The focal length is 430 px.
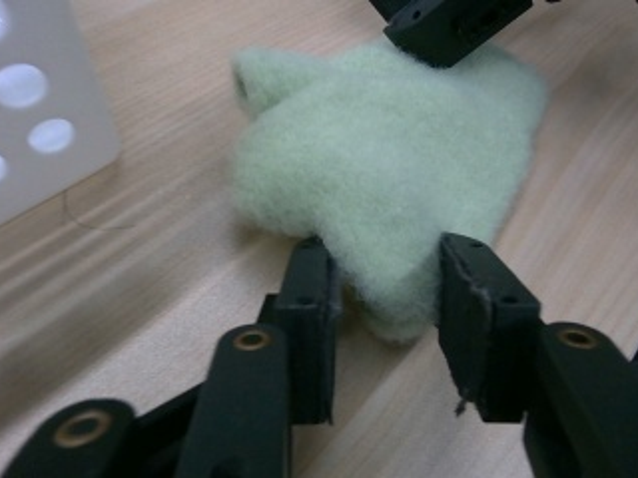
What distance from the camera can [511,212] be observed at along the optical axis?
134mm

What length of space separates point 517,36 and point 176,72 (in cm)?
13.6

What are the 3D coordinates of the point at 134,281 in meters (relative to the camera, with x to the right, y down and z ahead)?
(-0.045, 0.011, 0.109)

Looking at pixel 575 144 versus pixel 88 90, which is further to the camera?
pixel 575 144

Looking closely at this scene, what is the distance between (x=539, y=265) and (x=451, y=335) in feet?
0.195

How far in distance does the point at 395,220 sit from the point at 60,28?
0.073 m

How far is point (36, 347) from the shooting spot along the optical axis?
10.0cm

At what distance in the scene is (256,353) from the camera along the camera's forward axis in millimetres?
65

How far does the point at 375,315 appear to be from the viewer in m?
0.092

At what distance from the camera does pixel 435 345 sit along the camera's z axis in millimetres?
110

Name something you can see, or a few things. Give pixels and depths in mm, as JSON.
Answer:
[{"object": "mitten", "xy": [379, 158], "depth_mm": 93}]

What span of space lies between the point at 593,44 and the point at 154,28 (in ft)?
0.586

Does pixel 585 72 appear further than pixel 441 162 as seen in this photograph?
Yes

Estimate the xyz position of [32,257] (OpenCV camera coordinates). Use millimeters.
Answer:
(-68, 5, 108)

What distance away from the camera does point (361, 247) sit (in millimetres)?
88

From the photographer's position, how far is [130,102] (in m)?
0.132

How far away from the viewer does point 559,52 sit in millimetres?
173

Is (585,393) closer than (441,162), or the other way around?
(585,393)
